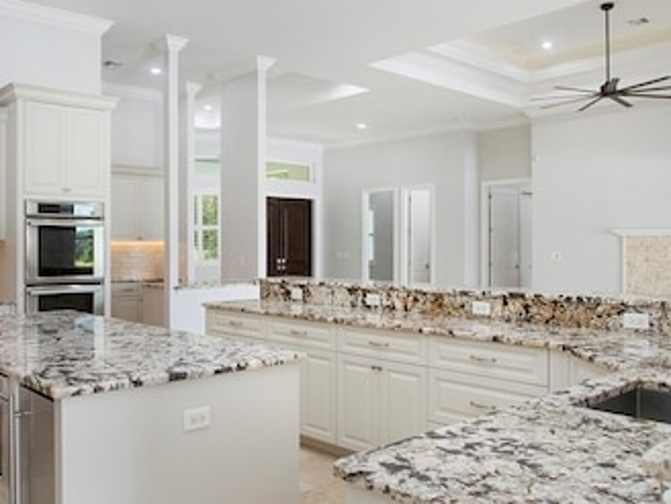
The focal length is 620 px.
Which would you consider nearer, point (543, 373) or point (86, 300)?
point (543, 373)

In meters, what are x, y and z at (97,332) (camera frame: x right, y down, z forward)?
(-1.14, 0.39, 2.86)

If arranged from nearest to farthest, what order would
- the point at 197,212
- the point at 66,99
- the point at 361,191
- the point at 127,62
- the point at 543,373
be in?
the point at 543,373
the point at 66,99
the point at 127,62
the point at 197,212
the point at 361,191

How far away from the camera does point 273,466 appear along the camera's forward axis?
96.0 inches

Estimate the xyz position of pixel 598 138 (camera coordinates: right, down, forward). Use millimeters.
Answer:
(3111, -1377, 8060)

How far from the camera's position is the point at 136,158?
7403mm

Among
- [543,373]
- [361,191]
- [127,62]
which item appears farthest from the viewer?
[361,191]

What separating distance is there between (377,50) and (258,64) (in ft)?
4.00

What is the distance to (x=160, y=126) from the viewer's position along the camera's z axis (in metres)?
7.64

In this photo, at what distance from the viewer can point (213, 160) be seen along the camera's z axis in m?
9.56

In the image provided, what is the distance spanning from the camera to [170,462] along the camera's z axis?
2111mm

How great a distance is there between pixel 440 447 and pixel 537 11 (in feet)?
15.6

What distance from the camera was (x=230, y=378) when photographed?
229cm

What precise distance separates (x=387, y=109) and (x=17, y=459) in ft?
24.0

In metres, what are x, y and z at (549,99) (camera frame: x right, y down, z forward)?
(2.58, -1.88, 8.14)

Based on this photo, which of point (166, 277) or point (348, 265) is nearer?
point (166, 277)

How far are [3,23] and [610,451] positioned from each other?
5.26 m

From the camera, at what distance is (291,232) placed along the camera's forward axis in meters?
11.0

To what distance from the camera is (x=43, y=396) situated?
1894mm

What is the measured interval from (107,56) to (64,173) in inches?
78.6

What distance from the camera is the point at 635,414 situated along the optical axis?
2212 millimetres

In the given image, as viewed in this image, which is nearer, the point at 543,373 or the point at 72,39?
the point at 543,373

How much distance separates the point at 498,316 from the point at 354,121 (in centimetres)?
624
